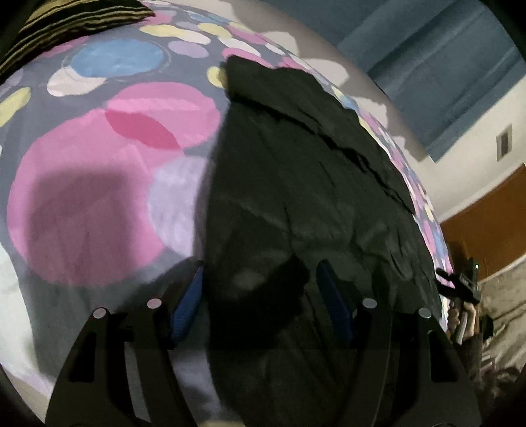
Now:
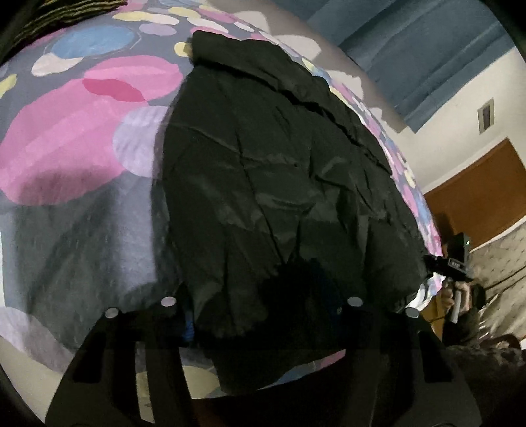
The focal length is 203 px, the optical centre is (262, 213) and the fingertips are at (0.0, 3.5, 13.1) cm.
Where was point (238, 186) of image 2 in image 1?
[287, 274]
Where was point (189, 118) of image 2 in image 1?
[233, 186]
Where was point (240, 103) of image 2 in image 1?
[284, 161]
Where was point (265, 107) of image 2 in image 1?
[309, 163]
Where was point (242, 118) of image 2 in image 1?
[288, 183]
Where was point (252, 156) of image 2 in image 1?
[300, 233]
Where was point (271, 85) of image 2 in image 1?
[310, 129]
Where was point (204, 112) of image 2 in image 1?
[249, 174]
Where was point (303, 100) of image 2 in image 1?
[341, 145]
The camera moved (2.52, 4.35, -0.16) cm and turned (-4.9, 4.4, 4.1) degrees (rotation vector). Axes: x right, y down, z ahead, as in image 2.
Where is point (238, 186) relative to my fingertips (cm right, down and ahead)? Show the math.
Match in image 1: (287, 274)
Lens distortion: small
Without the rotation = (287, 274) rotated by (4.9, -4.4, -4.1) degrees = (274, 254)
Shift in y = 254 - 186 = 68 px
Pixels from centre = 254 - 213 = 41 px
Depth = (focal length × move down - pixels from centre × move ahead) / shift = (203 × 4.35 - 41 × (-0.16)) / 68 = (883.05 - (-6.56)) / 68 = 889.61 / 68 = 13.1 cm
Right of the camera = (x - centre x) × depth / focal length = (238 - 262) × 13.1 / 203 = -1.5 cm
Down from the camera = (y - centre y) × depth / focal length = (186 - 213) × 13.1 / 203 = -1.7 cm
Offset = (right, down, depth) - fingertips = (-1.5, -1.7, 13.1) - (0.0, 3.5, 13.1) = (-1.5, -5.2, 0.0) cm
Between the fingers? no
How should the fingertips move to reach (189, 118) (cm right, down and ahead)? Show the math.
Match in image 1: (233, 186)
Lens distortion: too large to triangulate
Depth ≈ 14.3 cm
Right of the camera ≈ -5.9 cm
Down from the camera ≈ -7.7 cm
Offset = (right, down, depth) - fingertips = (-5.9, -7.7, 14.3) - (0.0, 3.5, 13.1) = (-5.9, -11.2, 1.2) cm
Between the fingers? no
